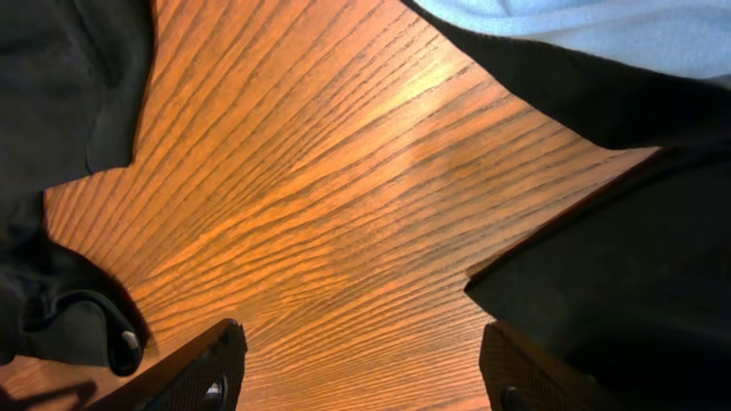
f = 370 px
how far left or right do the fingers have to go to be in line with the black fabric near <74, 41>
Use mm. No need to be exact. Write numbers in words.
one hundred seventy-four millimetres to the left
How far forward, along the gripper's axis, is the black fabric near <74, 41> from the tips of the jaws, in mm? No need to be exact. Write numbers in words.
one hundred sixty-eight millimetres
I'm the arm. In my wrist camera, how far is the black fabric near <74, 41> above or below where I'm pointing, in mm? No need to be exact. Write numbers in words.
sixty-eight millimetres up
